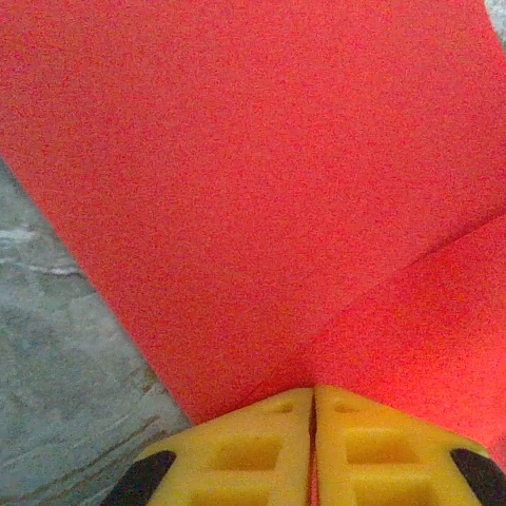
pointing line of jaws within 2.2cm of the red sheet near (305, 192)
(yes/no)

No.

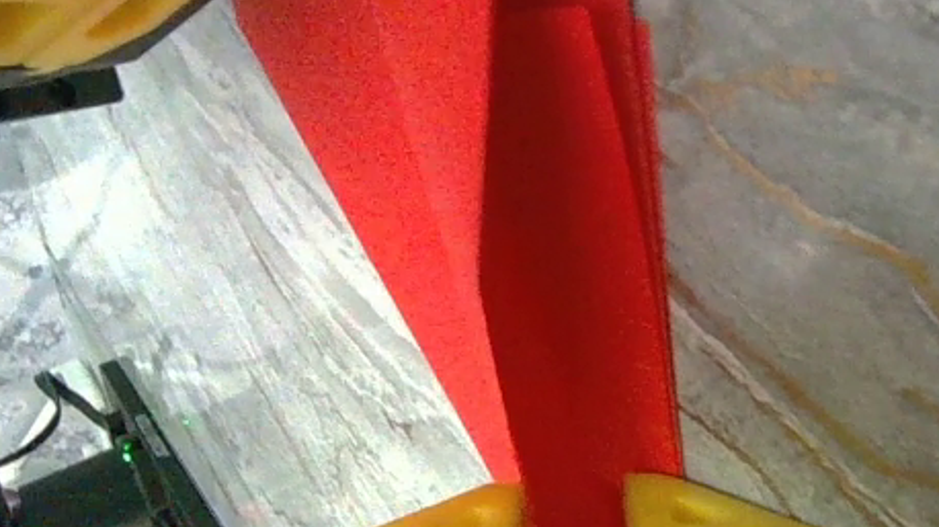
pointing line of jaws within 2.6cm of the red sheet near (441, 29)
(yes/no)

No.

